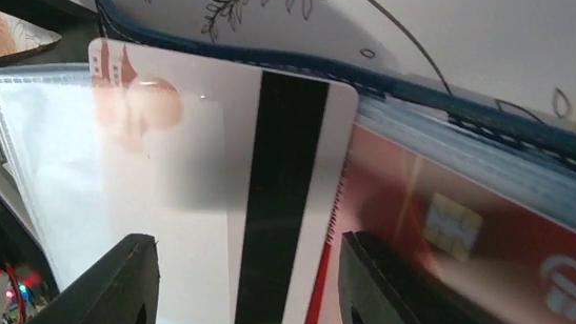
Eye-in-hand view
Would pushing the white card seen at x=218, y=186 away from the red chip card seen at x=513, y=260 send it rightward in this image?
no

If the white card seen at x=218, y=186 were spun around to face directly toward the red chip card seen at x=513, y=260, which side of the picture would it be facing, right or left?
right

